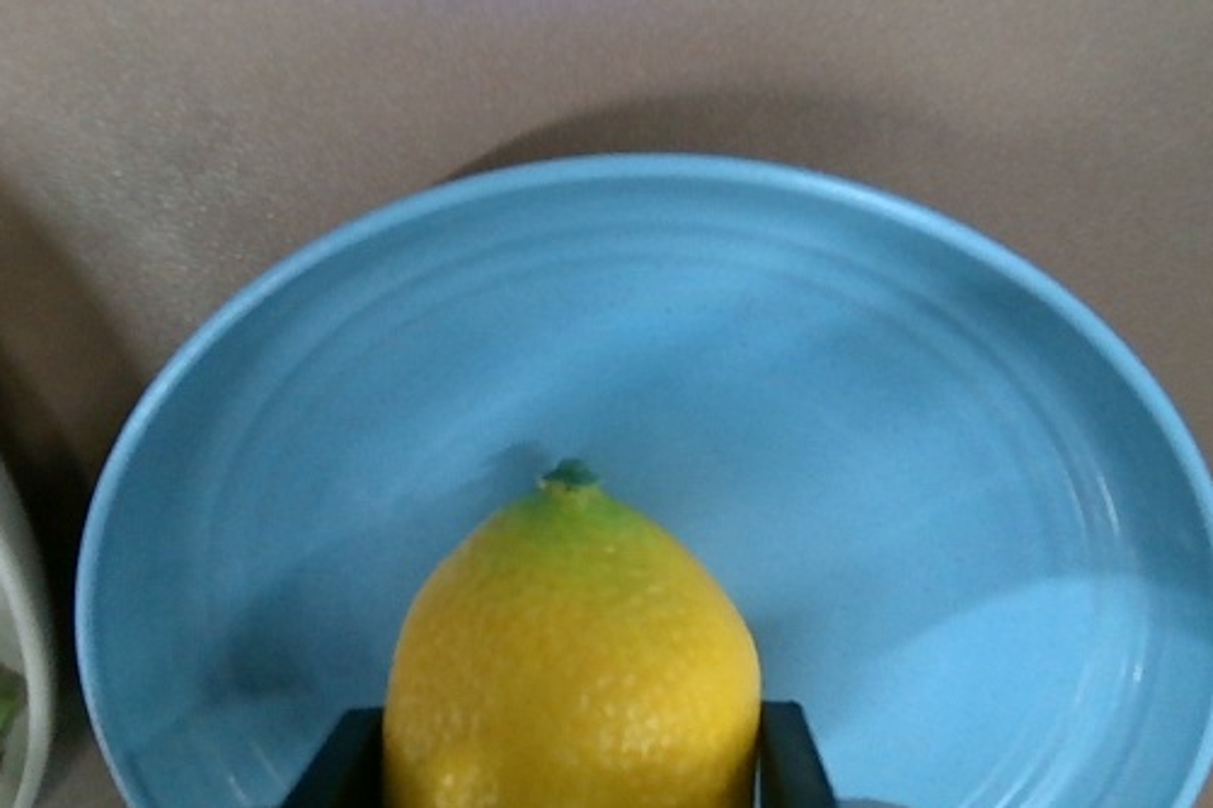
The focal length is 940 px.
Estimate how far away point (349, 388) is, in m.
0.158
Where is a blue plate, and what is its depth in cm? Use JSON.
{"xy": [824, 419], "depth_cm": 16.0}
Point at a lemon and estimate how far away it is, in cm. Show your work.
Pixel: (572, 683)
Endpoints: (383, 719), (759, 719)
Apparent span = 759 − 383 = 376 px
Physical span ≈ 5.6 cm
Distance from the camera = focal length × physical span / apparent span = 940 × 5.6 / 376 = 14.0 cm
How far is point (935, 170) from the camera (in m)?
0.152
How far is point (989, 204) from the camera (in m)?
0.154
